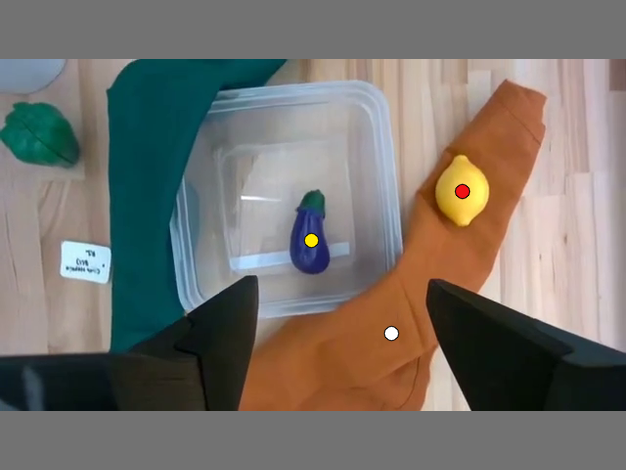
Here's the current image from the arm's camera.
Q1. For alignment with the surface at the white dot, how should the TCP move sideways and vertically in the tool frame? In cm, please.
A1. Right: 5.3 centimetres, then down: 10.0 centimetres.

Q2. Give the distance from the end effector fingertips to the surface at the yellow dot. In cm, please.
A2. Approximately 16.5 centimetres.

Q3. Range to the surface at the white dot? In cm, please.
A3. Approximately 24.6 centimetres.

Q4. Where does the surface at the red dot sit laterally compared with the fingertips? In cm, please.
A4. Right: 12.0 centimetres.

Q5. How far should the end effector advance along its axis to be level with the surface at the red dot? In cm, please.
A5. Approximately 17.4 centimetres.

